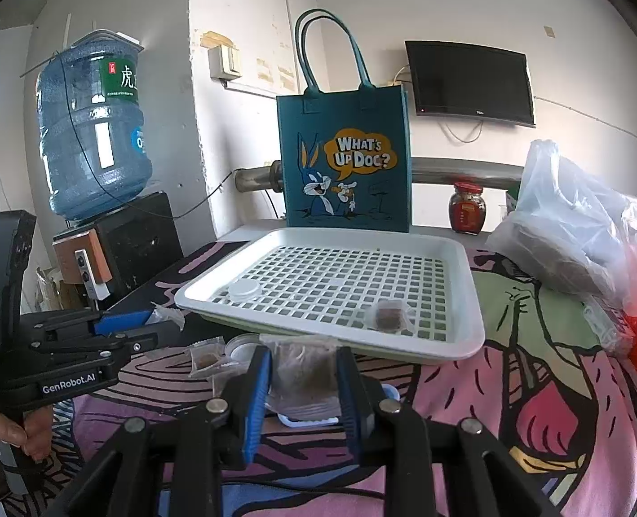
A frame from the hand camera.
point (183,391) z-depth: 7.7 inches.
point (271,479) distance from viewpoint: 5.0 inches.
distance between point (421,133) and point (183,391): 64.4 inches.
